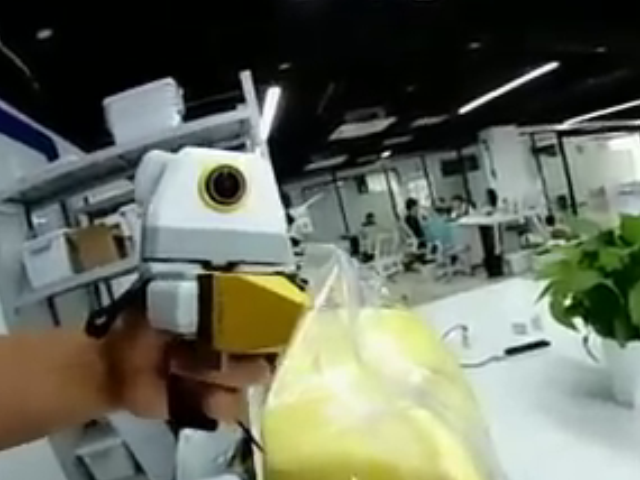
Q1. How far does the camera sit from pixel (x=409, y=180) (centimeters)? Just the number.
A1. 572.7

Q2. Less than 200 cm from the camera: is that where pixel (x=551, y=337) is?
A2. yes

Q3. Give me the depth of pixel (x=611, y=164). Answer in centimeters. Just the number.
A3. 494.7

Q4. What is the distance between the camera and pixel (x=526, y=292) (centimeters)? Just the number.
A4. 159.3

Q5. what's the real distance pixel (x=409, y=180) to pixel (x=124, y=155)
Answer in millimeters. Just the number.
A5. 4077

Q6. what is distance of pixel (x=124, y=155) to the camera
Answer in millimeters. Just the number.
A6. 2216

